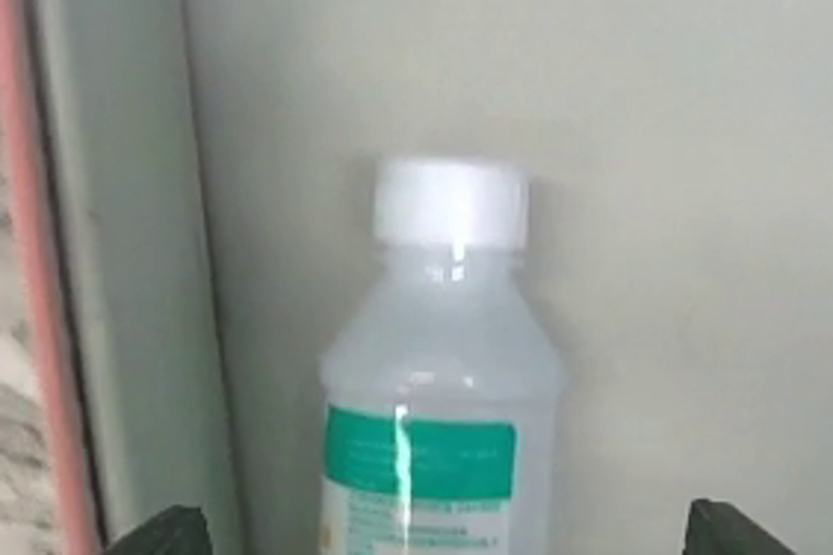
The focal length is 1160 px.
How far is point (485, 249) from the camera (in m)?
0.209
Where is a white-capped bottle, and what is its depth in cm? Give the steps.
Pixel: (441, 379)
Edges: (326, 432), (553, 441)
Size in the image = √((553 - 326)² + (441 - 432)²) = 227 px
Physical size ≈ 4.1 cm
Distance from the camera = focal length · physical size / size in the image = 1160 · 4.1 / 227 = 21.0 cm
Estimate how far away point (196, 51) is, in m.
0.239
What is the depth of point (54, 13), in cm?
16.0
